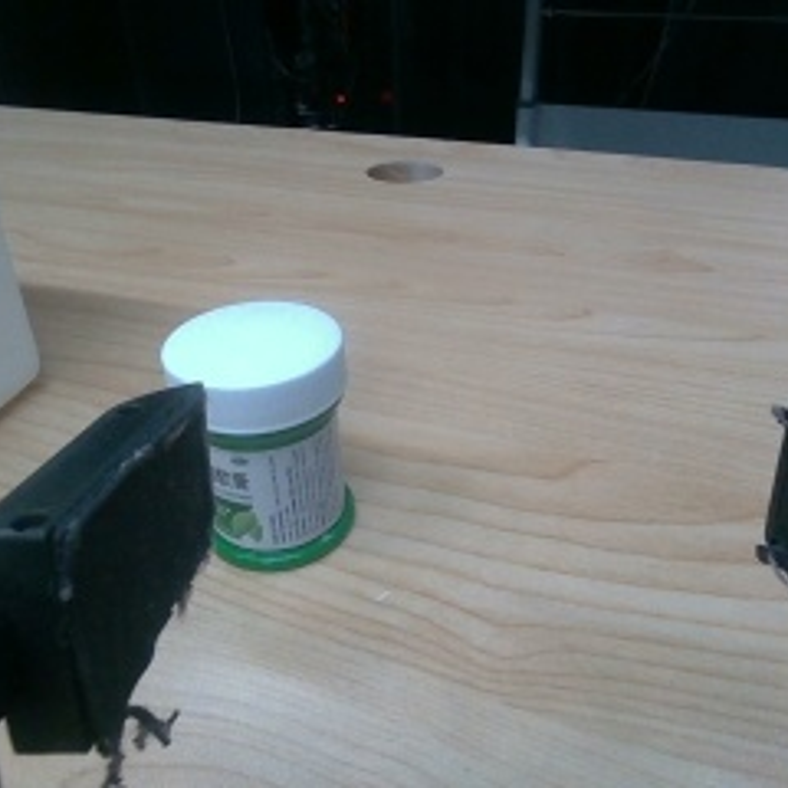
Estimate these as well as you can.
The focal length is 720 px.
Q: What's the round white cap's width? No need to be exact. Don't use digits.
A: Four centimetres
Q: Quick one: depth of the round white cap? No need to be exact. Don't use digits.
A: Sixteen centimetres
